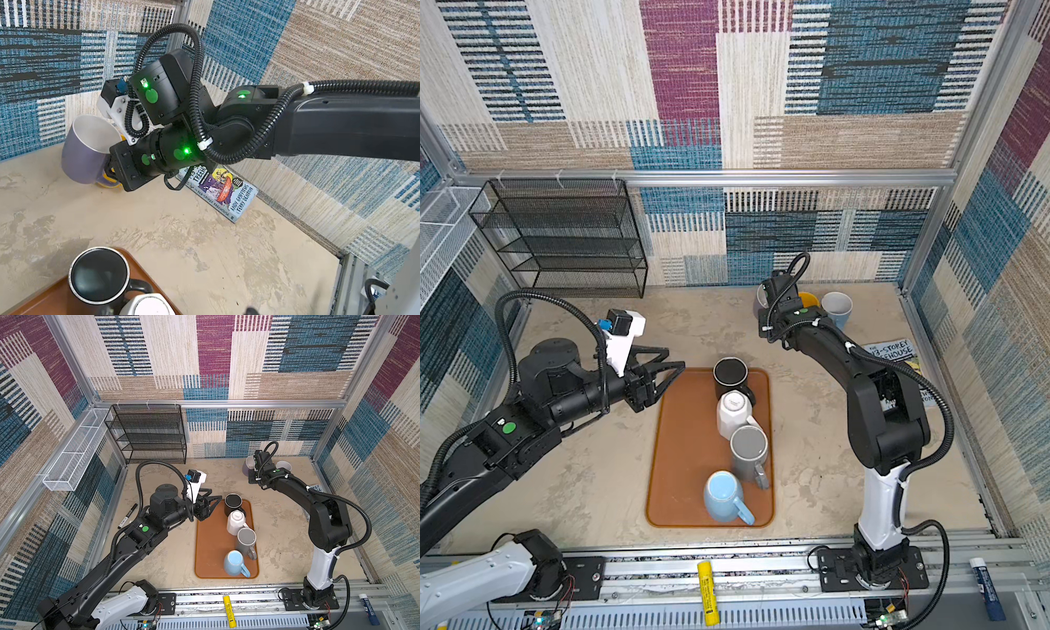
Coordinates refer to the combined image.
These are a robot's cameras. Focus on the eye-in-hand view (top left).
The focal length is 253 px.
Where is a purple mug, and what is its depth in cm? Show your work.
Pixel: (85, 155)
Opposite edges: (88, 184), (95, 116)
Span in pixels = sqrt((95 - 88)**2 + (184 - 116)**2) = 68 px
Real span ~ 11.5 cm
Distance from the camera = focal length * real span / span in pixels = 253 * 11.5 / 68 = 42.8 cm
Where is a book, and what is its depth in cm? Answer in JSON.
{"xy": [223, 190], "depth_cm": 67.4}
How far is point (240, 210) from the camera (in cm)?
64.2
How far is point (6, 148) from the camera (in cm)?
58.4
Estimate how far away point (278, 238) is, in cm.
64.1
